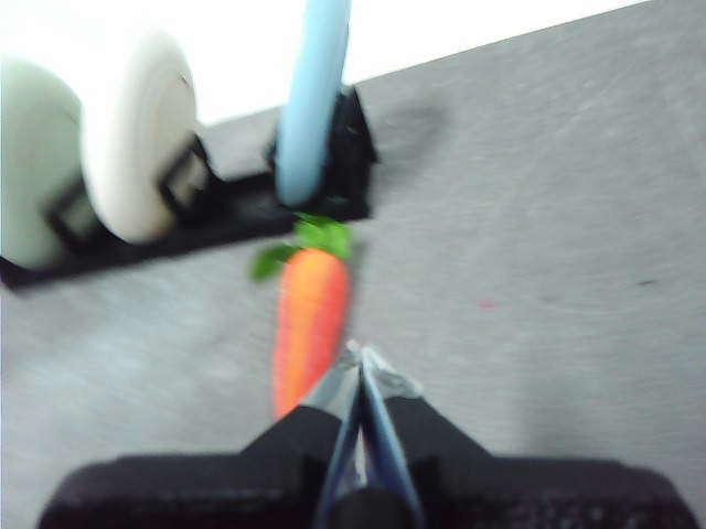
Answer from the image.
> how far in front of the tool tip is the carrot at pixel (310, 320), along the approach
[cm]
15.5 centimeters
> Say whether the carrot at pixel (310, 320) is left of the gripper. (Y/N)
Y
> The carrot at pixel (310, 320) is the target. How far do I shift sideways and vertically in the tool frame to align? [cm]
3.1 centimeters to the left; 7.0 centimeters down
